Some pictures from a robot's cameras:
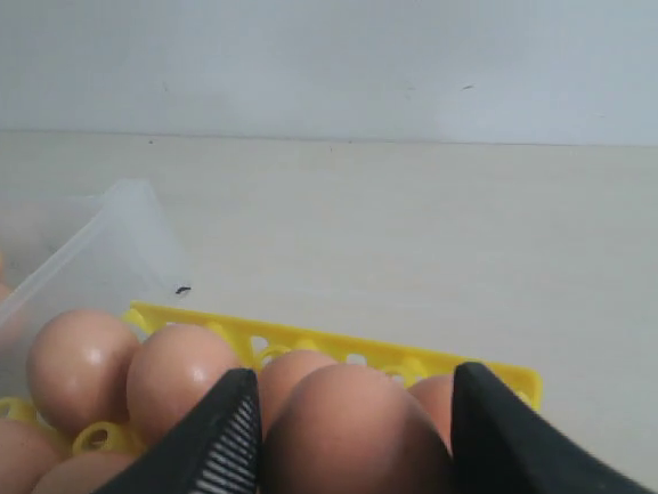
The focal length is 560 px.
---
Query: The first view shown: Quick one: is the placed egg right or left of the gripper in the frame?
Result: Left.
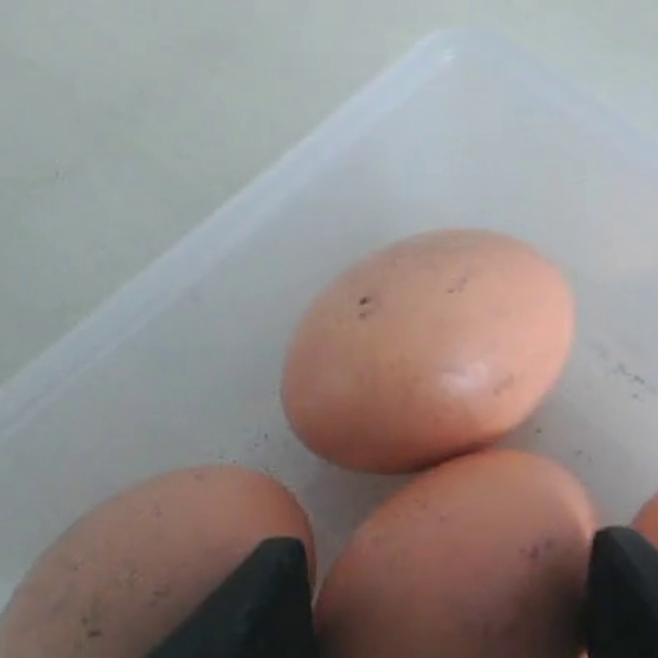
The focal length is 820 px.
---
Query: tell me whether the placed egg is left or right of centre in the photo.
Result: Right.
